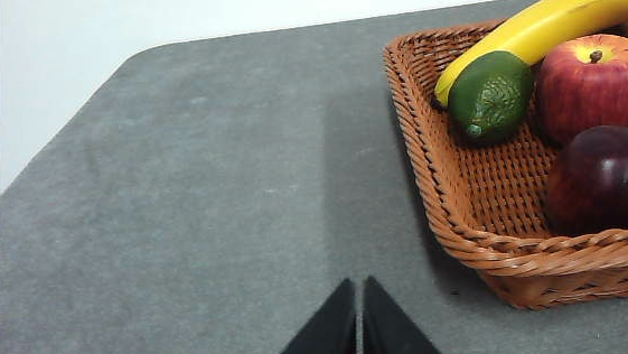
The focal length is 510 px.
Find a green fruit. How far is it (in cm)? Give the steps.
Position in the image: (489, 96)
Edges: (465, 68), (520, 124)
Size in pixels = √((520 − 465)² + (124 − 68)²) = 78 px
Physical size ≈ 5.5 cm
Depth = focal length × physical size / size in pixels = 510 × 5.5 / 78 = 36.0 cm
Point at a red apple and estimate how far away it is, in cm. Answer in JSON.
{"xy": [593, 77], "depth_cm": 31.1}
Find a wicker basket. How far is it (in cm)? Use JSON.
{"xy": [481, 193], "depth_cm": 32.4}
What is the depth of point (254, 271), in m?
0.302
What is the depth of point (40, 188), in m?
0.409
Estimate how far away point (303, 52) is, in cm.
61.7
